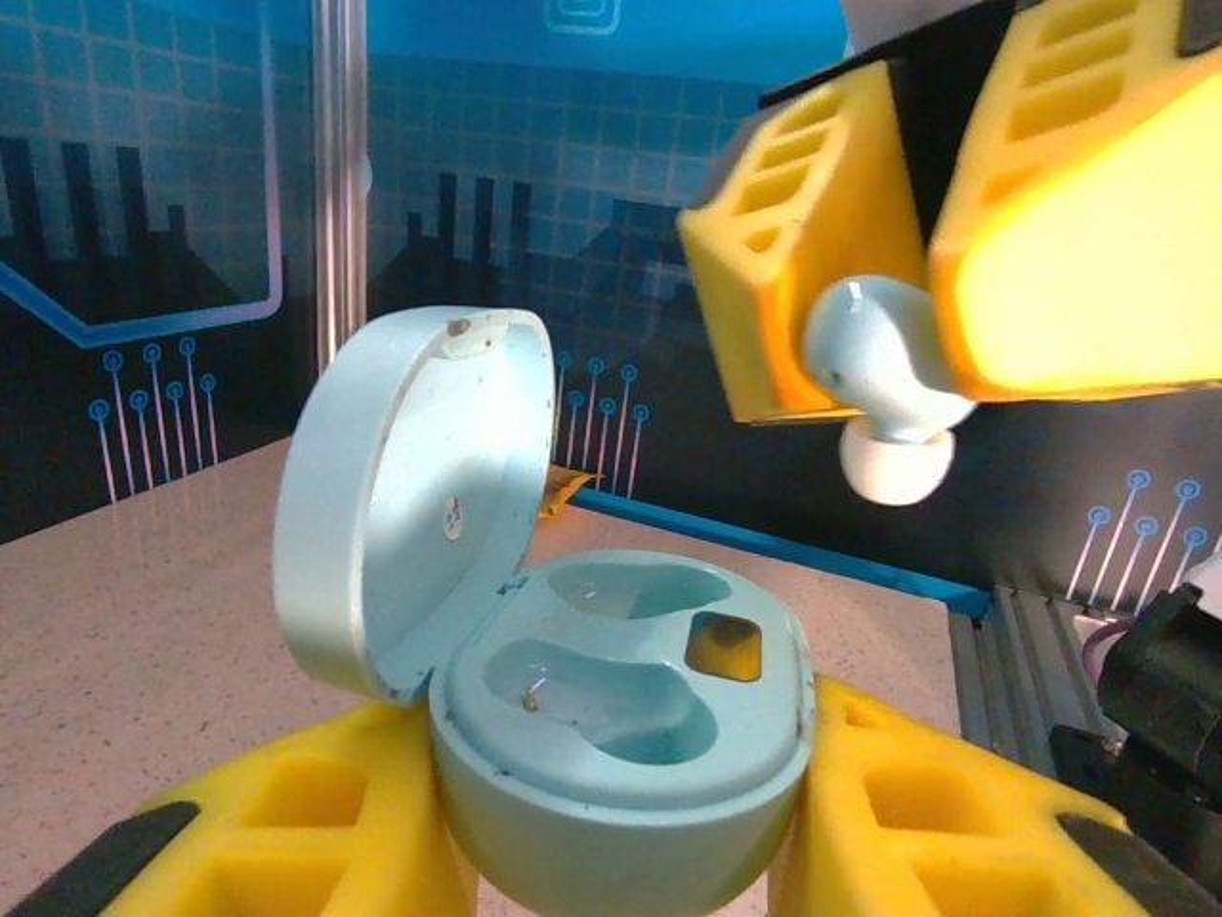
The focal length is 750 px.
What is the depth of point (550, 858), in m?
0.064
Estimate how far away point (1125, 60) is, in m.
0.077
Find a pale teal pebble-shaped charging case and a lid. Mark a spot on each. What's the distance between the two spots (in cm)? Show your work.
Pale teal pebble-shaped charging case: at (621, 778), depth ≈ 6.1 cm
Lid: at (413, 478), depth ≈ 8.5 cm
Difference across the image ≈ 3.4 cm
Depth difference = 8.5 − 6.1 = 2.4 cm
Straight-line distance = √(difference across the image² + depth difference²) = √(3.4² + 2.4²) = 4.2 cm
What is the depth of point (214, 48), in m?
0.647
